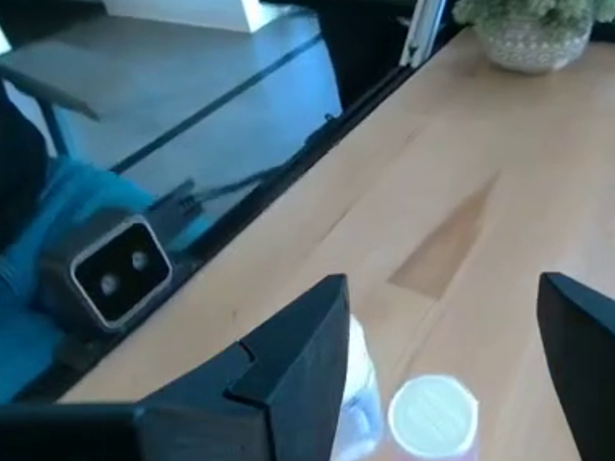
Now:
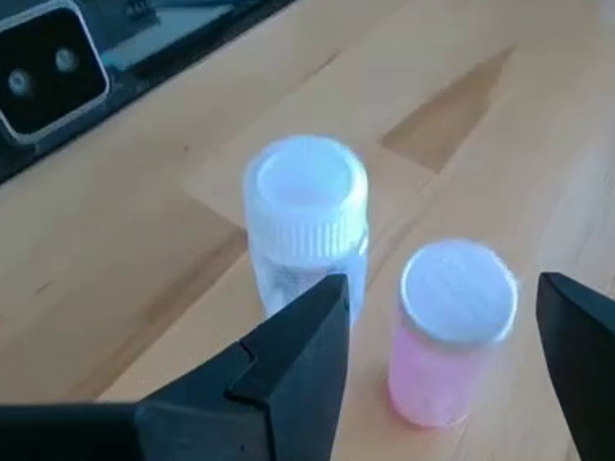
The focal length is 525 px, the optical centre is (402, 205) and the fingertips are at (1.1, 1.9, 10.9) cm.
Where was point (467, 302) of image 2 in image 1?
[439, 426]
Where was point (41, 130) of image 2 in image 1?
[124, 315]
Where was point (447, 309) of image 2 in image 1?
[425, 434]
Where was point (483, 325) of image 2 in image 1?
[452, 443]
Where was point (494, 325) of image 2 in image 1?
[461, 442]
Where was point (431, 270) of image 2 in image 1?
[411, 404]
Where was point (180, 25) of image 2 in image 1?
[221, 208]
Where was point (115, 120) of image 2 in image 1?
[178, 295]
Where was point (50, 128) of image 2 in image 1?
[132, 312]
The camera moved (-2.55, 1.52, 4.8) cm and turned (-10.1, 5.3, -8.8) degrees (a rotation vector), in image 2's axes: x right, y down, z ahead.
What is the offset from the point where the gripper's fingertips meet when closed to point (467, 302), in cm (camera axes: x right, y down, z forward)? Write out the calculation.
Match in image 1: (439, 426)
Lens distortion: small
Without the rotation = (439, 426) rotated by (10.1, -5.3, 8.8) degrees = (364, 323)
Parallax in x = 364 - 467 = -103 px
Pixels from centre = 364 - 402 = -38 px
Depth = (focal length * move right - pixels from centre * move ahead) / parallax = (525 * (-2.55) - (-38) * 4.8) / (-103) = (-1338.75 - (-182.4)) / (-103) = -1156.35 / (-103) = 11.2 cm
Right of the camera = (x - centre x) * depth / focal length = (467 - 402) * 11.2 / 525 = 1.4 cm
Down from the camera = (y - centre y) * depth / focal length = (302 - 205) * 11.2 / 525 = 2.1 cm
Offset = (right, down, depth) - fingertips = (1.4, 2.1, 11.2) - (1.1, 1.9, 10.9) = (0.3, 0.2, 0.3) cm
Between the fingers? yes
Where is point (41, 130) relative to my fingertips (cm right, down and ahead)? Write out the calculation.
Match in image 1: (124, 315)
Lens distortion: small
Without the rotation = (124, 315) rotated by (10.1, -5.3, 8.8) degrees = (56, 176)
Parallax in y = 176 - 130 = 46 px
Pixels from centre = 176 - 205 = -29 px
Depth = (focal length * move down - pixels from centre * move ahead) / parallax = (525 * 1.52 - (-29) * 4.8) / 46 = (798 - (-139.2)) / 46 = 937.2 / 46 = 20.4 cm
Right of the camera ~ -14.3 cm
Down from the camera ~ -3.0 cm
Offset = (right, down, depth) - fingertips = (-14.3, -3.0, 20.4) - (1.1, 1.9, 10.9) = (-15.4, -4.9, 9.5) cm
Between the fingers? no
